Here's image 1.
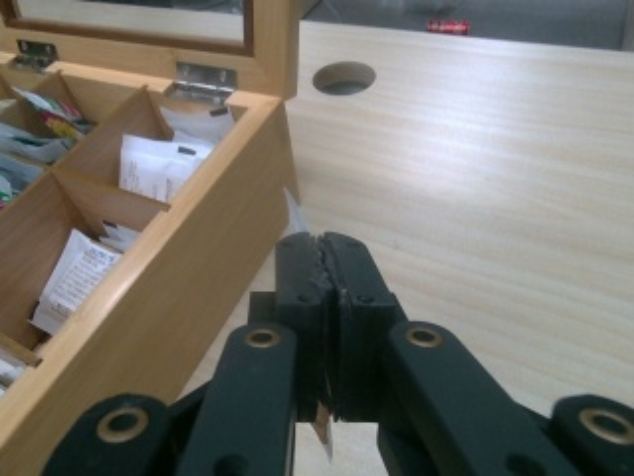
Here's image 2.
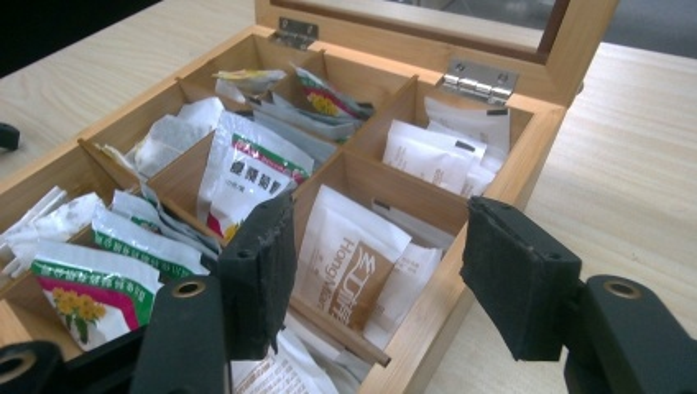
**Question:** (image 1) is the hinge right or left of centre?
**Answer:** Left.

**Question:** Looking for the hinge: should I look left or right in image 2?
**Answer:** Right.

